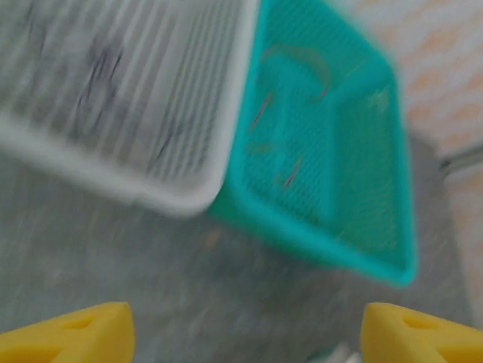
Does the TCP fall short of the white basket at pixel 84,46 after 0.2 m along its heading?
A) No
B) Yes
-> B) Yes
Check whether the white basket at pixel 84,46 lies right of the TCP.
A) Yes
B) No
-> B) No
